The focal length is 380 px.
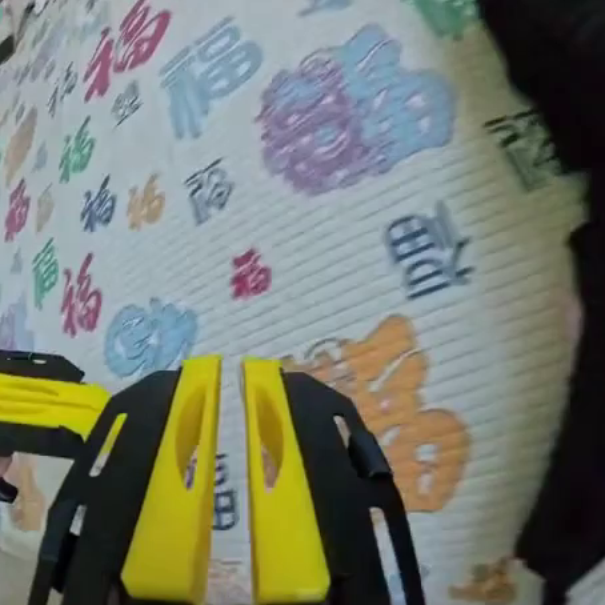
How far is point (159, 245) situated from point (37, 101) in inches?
22.61

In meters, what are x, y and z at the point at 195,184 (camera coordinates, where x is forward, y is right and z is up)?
(0.368, -0.105, 0.123)

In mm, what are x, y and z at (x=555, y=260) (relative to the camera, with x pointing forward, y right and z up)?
(239, 178, 35)

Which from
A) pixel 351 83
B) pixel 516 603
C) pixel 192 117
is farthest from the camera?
pixel 192 117

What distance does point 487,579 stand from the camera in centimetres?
22.1

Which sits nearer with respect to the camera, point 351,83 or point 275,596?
point 275,596

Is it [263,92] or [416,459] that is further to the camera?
[263,92]

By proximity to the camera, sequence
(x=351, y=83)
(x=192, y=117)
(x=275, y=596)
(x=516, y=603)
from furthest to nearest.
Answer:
(x=192, y=117) > (x=351, y=83) > (x=516, y=603) > (x=275, y=596)

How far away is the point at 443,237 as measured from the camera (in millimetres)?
271

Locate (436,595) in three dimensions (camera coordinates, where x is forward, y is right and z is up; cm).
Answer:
(23.2, 11.9, -22.0)

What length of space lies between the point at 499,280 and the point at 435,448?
0.411 feet

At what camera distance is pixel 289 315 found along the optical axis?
12.16 inches

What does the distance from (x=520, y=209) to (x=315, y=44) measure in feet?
0.792

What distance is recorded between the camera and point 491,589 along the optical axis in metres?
0.218

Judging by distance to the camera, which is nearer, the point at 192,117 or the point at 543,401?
the point at 543,401

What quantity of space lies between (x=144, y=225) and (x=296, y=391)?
13.99 inches

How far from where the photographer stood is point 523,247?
249 mm

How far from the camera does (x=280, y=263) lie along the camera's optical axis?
12.53 inches

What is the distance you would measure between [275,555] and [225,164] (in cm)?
35.4

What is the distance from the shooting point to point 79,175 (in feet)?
1.533

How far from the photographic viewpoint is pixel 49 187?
0.510 m

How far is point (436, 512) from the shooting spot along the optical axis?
0.797 ft

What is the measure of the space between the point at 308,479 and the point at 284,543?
0.016 meters
